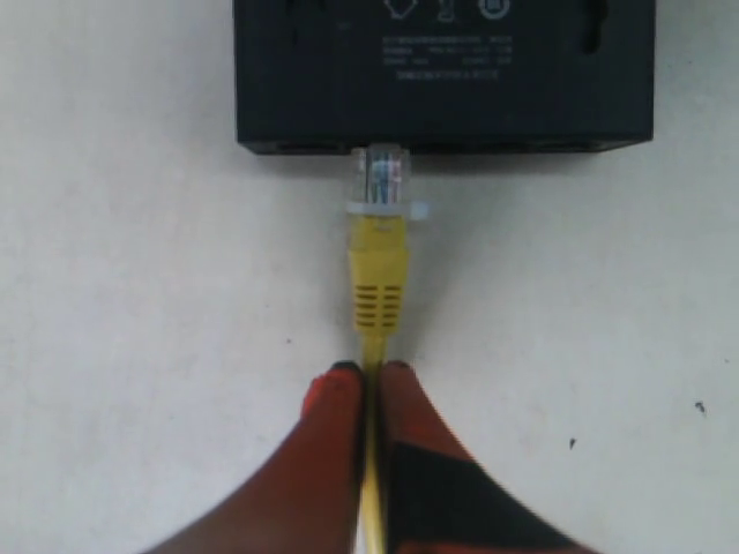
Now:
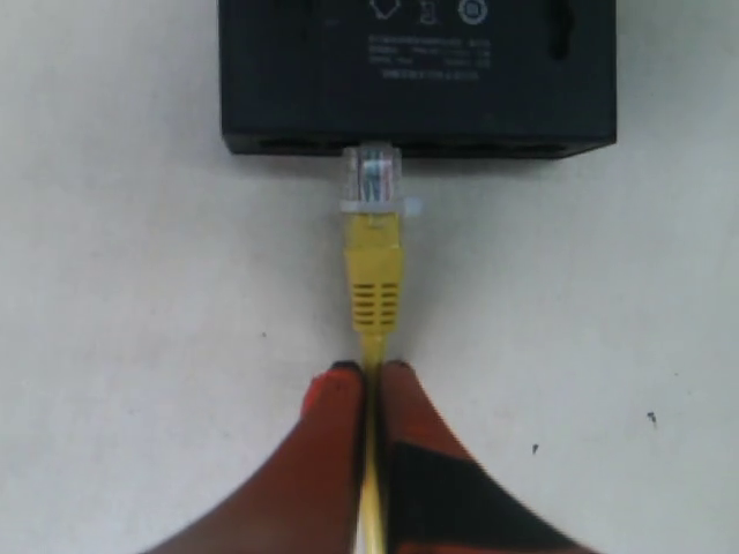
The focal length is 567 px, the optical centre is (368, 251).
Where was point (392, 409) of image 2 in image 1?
on the gripper
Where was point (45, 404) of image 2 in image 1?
[103, 425]
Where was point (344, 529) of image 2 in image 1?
on the gripper
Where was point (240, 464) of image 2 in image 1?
hidden
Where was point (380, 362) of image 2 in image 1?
on the gripper
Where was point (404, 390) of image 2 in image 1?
on the gripper
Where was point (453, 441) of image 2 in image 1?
on the gripper
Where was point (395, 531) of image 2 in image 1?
on the gripper
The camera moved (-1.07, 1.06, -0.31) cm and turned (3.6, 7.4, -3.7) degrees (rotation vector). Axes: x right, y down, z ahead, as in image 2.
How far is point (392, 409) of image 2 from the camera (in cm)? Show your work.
Match in image 1: it moves with the camera, so can't triangulate
Depth by eye ~ 9.3 cm
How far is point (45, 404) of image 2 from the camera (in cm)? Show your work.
Match in image 1: (103, 425)
Lens distortion: small
Without the rotation = (103, 425) rotated by (-3.6, -7.4, 3.7) degrees = (-13, 458)
Disparity in x = -13 - 45 = -58 px
Pixels from centre = -13 - 368 = -381 px
Depth = (focal length * move right - pixels from centre * move ahead) / disparity = (567 * (-1.07) - (-381) * (-0.31)) / (-58) = (-606.69 - 118.11) / (-58) = -724.8 / (-58) = 12.5 cm
